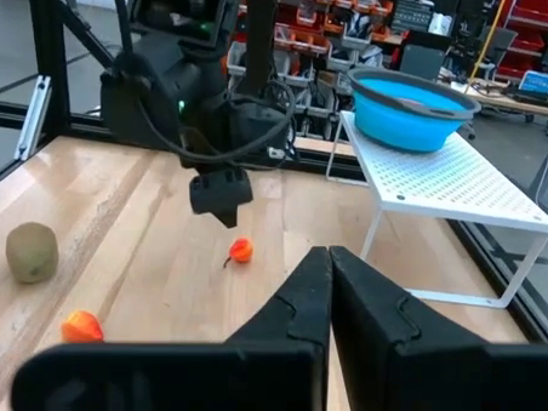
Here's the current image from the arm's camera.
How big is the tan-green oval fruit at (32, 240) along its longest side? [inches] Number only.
2.6
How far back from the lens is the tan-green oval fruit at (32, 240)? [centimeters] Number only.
41.0
